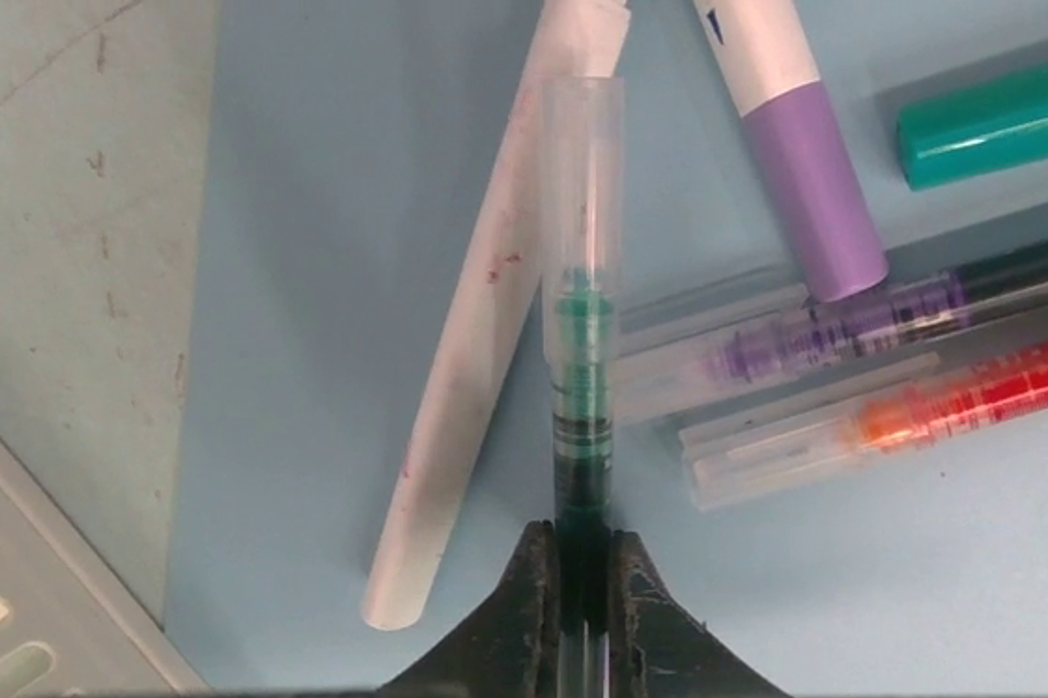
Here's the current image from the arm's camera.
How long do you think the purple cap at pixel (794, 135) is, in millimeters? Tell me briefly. Probably 30 mm.
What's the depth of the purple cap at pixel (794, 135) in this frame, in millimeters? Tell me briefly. Roughly 116 mm from the viewpoint.
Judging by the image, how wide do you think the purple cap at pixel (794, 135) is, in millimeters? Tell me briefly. About 12 mm.
